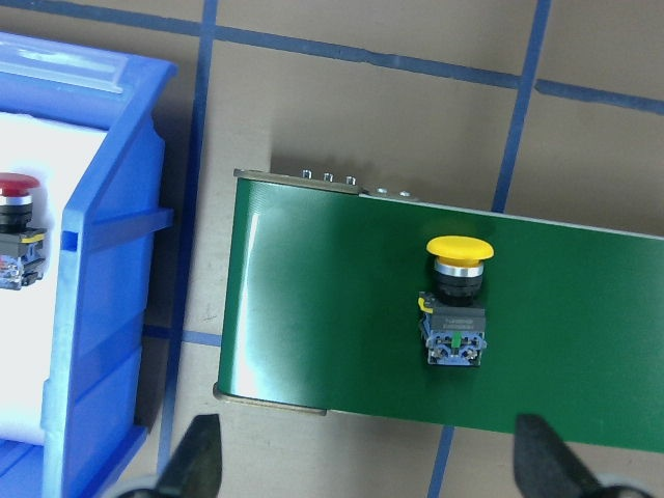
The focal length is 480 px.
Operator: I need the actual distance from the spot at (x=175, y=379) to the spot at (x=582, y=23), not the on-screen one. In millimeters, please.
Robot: 439 millimeters.
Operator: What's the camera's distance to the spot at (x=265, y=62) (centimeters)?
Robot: 37.3 centimeters.
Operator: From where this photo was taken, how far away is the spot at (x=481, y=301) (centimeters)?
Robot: 32.2 centimeters.
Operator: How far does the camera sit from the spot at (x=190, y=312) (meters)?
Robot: 0.409 meters.
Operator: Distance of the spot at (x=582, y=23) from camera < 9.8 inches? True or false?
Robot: False.
